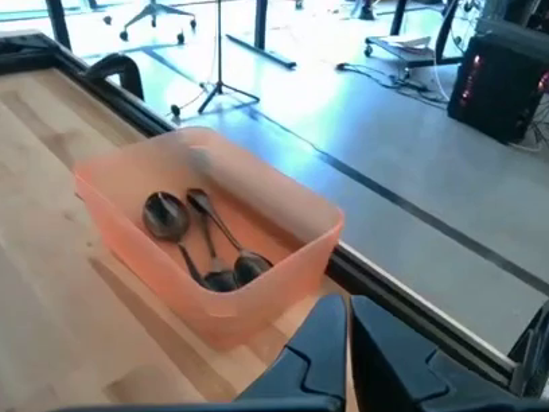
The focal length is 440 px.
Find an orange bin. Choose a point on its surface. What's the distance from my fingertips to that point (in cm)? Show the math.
Where the fingertips would meet: pixel (356, 310), depth ≈ 10.9 cm
Orange bin: pixel (284, 222), depth ≈ 38.2 cm
Ahead = object depth − fingertip depth = 38.2 − 10.9 = 27.3 cm
Right of the fingertips ≈ -3.6 cm
Down from the fingertips ≈ -3.0 cm
Straight-line distance = √(ahead² + right² + down²) = √(27.3² + (-3.6)² + (-3.0)²) = 27.7 cm
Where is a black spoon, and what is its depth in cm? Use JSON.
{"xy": [250, 264], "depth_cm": 34.6}
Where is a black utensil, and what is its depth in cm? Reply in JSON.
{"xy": [164, 210], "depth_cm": 38.2}
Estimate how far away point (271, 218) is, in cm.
39.1
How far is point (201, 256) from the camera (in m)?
0.368
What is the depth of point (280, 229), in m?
0.386
